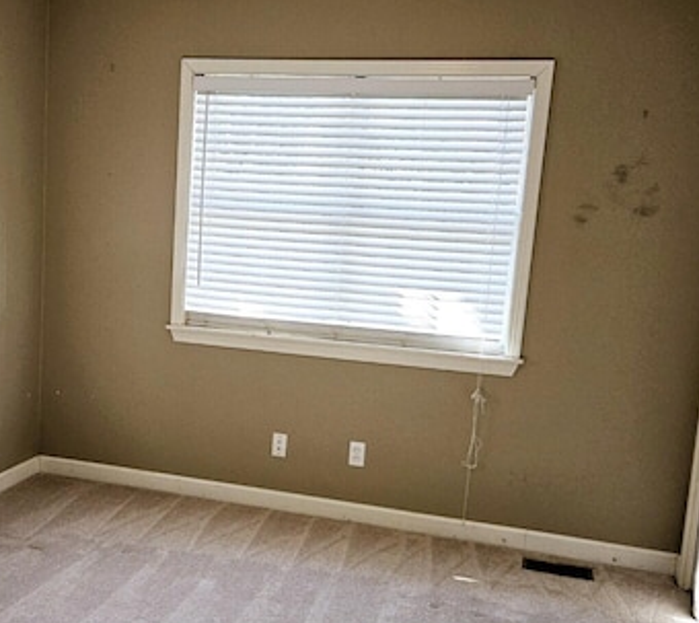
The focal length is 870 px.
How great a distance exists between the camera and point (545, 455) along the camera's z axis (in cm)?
391

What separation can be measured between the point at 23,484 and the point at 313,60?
251 cm

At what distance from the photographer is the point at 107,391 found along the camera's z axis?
4364 mm

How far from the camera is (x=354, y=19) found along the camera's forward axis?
3.87m

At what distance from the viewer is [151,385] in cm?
431

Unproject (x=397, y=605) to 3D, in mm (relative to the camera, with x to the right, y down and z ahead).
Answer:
(184, 1134, 3335)

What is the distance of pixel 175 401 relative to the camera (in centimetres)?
428

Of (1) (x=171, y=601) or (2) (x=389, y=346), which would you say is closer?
(1) (x=171, y=601)

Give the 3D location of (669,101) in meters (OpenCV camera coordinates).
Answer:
(1.28, -0.84, 3.63)

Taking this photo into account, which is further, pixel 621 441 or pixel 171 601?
pixel 621 441

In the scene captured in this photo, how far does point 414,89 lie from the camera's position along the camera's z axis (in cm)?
385

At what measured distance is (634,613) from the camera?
3.43 metres

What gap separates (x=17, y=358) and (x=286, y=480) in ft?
4.82

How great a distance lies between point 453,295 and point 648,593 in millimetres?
1484

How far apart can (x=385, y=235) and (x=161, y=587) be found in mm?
1794

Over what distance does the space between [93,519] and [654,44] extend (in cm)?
314

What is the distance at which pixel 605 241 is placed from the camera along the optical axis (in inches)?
147

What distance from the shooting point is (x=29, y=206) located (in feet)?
13.8

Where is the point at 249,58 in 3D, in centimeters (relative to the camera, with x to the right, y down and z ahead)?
(-46, -115, 401)

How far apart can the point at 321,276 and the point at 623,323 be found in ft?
4.40
